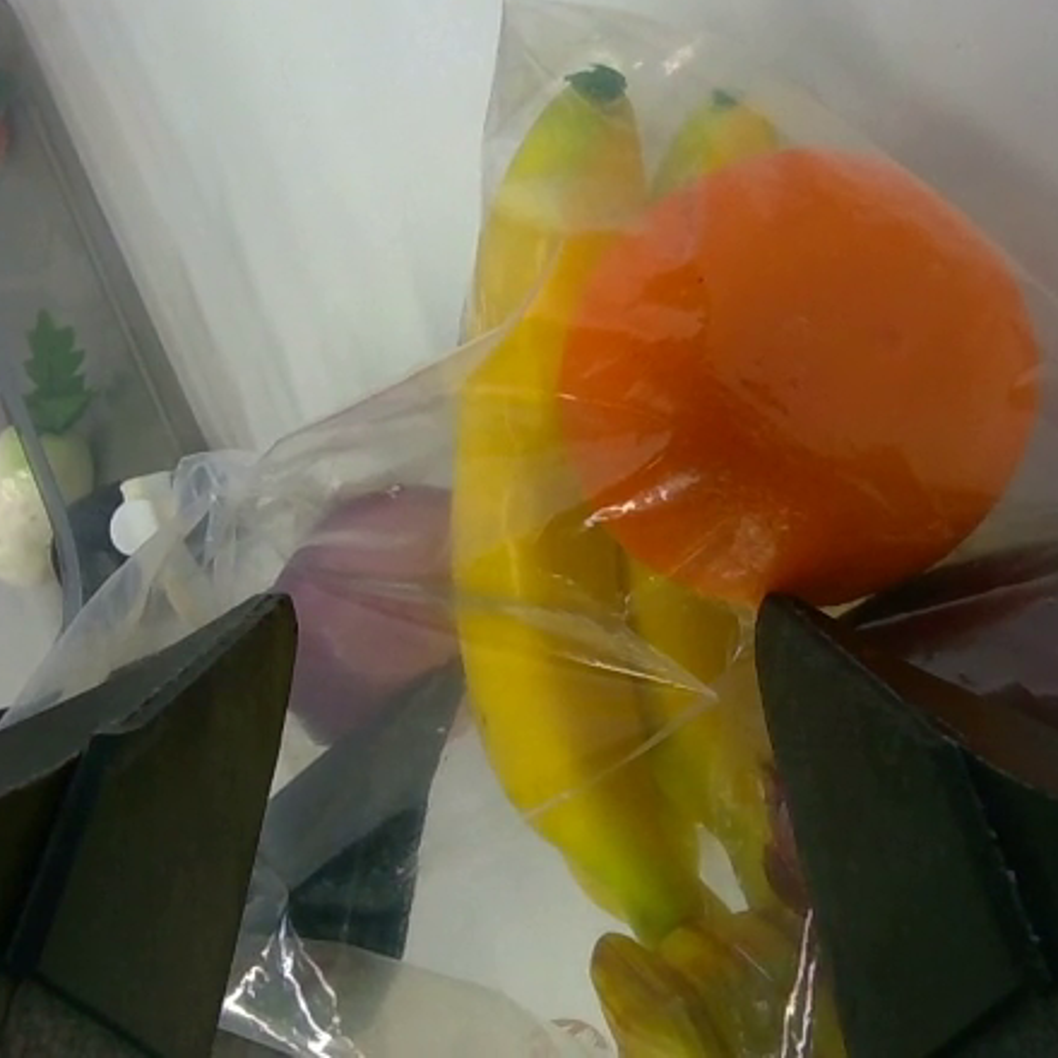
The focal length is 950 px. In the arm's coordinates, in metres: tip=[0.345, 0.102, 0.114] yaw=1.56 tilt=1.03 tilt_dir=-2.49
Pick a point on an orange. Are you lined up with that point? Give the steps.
Orange: pixel (799, 366)
Where the gripper would land if it went straight down: (591, 596)
Error right in the picture ≈ 0.034 m
Error up in the picture ≈ 0.038 m
Picture right, in the arm's axes = (cos(yaw), sin(yaw)) = (cos(1.56), sin(1.56)) = (0.011, 1.000)
Picture up, in the arm's axes = (-sin(yaw), cos(yaw)) = (-1.000, 0.011)
Move = error right · picture right + error up · picture up = 0.034 · (0.011, 1.000) + 0.038 · (-1.000, 0.011) = (-0.038, 0.034) m
Goal = tip + move = (0.345, 0.102) + (-0.038, 0.034) = (0.307, 0.136) m
Distance to move = √((-0.038)² + 0.034²) = 0.051 m
Lined up (within 0.02 m)? 0.051 ≥ 0.02, so no
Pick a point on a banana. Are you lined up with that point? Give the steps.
Banana: pixel (712, 756)
Where the gripper would land if it went straight down: (591, 596)
Error right in the picture ≈ 0.020 m
Error up in the picture ≈ -0.025 m
Picture right, in the arm's axes = (cos(yaw), sin(yaw)) = (cos(1.56), sin(1.56)) = (0.011, 1.000)
Picture up, in the arm's axes = (-sin(yaw), cos(yaw)) = (-1.000, 0.011)
Move = error right · picture right + error up · picture up = 0.020 · (0.011, 1.000) + (-0.025) · (-1.000, 0.011) = (0.025, 0.020) m
Goal = tip + move = (0.345, 0.102) + (0.025, 0.020) = (0.370, 0.122) m
Distance to move = √(0.025² + 0.020²) = 0.032 m
Lined up (within 0.02 m)? 0.032 ≥ 0.02, so no
